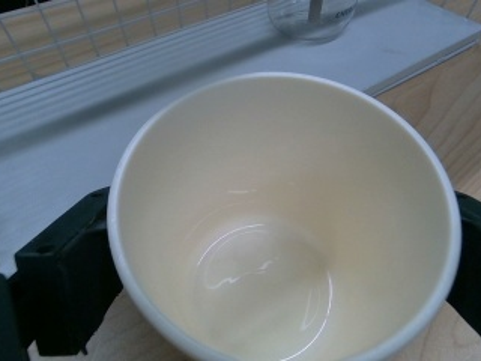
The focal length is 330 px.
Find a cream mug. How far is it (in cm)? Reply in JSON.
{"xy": [284, 220], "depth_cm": 13.9}
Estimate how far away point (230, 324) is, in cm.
11.4
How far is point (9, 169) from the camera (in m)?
0.193
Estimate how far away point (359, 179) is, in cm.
10.1
